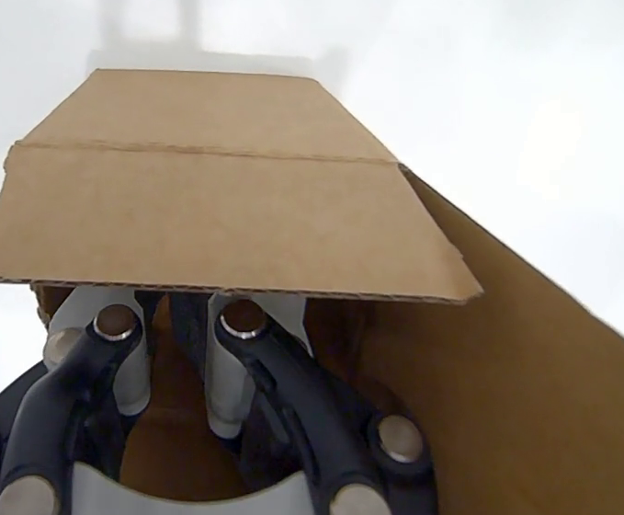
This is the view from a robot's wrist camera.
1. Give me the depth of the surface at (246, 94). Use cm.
12.1 cm
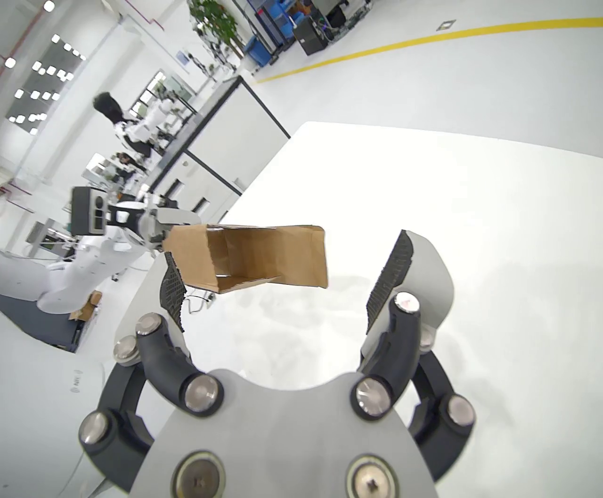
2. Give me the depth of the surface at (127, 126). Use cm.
183.9 cm
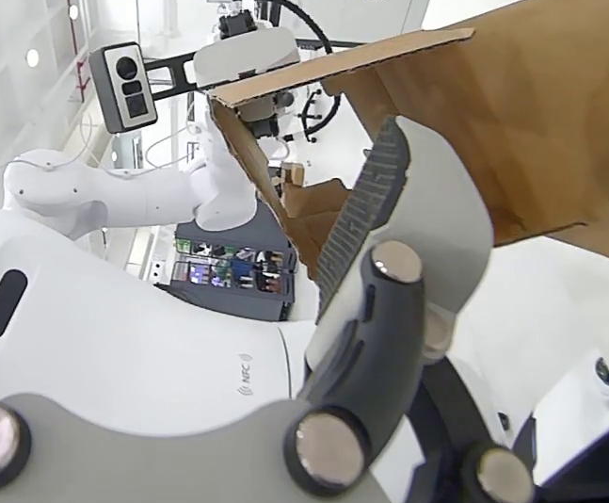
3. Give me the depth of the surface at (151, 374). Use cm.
39.0 cm
